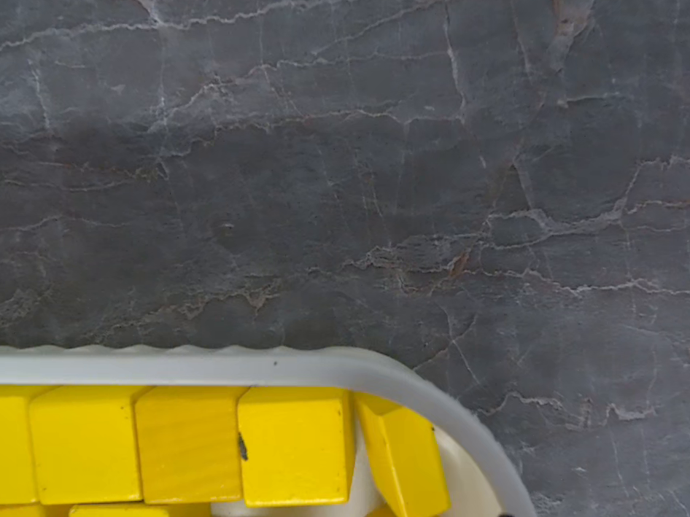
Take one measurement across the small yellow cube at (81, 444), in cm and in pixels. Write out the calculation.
Physical size ≈ 3.1 cm
Endpoints: (33, 444), (136, 444)
Size in the image = 136 - 33 = 103 px
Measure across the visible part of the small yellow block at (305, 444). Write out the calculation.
Physical size ≈ 3.2 cm
Endpoints: (244, 447), (354, 443)
Size in the image = √((354 - 244)² + (447 - 443)²) = 110 px
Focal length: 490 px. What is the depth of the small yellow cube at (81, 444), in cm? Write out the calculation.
Depth = focal length × physical size / size in the image = 490 × 3.1 / 103 = 14.7 cm
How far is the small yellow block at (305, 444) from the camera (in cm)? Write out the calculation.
Depth = focal length × physical size / size in the image = 490 × 3.2 / 110 = 14.3 cm
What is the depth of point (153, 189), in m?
0.169
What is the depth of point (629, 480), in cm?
17.1
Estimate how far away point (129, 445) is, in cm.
14.4
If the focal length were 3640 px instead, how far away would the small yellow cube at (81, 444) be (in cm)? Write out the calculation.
Depth = focal length × physical size / size in the image = 3640 × 3.1 / 103 = 109.6 cm
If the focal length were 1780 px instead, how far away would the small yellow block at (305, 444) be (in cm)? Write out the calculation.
Depth = focal length × physical size / size in the image = 1780 × 3.2 / 110 = 51.8 cm
